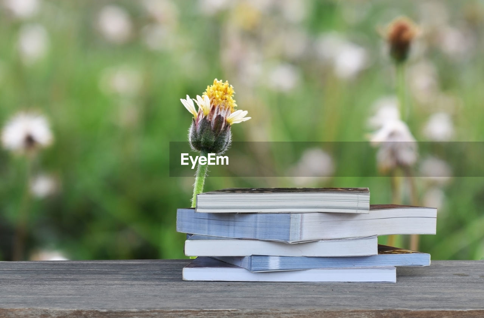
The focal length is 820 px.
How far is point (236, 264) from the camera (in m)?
0.190
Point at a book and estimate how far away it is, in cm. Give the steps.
Pixel: (310, 224)
Endpoints: (176, 226), (436, 222)
Size in the image = √((436 − 176)² + (226 − 222)²) = 260 px
Real size ≈ 5.9 cm
Distance = focal length × real size ÷ size in the image = 820 × 5.9 ÷ 260 = 18.6 cm
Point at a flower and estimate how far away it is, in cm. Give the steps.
Pixel: (214, 118)
Endpoints: (205, 151), (221, 81)
Size in the image = √((221 − 205)² + (151 − 81)²) = 72 px
Real size ≈ 1.7 cm
Distance = focal length × real size ÷ size in the image = 820 × 1.7 ÷ 72 = 19.4 cm
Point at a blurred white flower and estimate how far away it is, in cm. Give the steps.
Pixel: (394, 146)
Endpoints: (391, 120), (397, 167)
Size in the image = √((397 − 391)² + (167 − 120)²) = 47 px
Real size ≈ 1.4 cm
Distance = focal length × real size ÷ size in the image = 820 × 1.4 ÷ 47 = 24.4 cm
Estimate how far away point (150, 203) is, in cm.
37.9
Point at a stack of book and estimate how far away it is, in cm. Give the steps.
Pixel: (298, 236)
Endpoints: (176, 229), (434, 233)
Size in the image = √((434 − 176)² + (233 − 229)²) = 258 px
Real size ≈ 5.8 cm
Distance = focal length × real size ÷ size in the image = 820 × 5.8 ÷ 258 = 18.4 cm
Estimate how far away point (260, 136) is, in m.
0.378
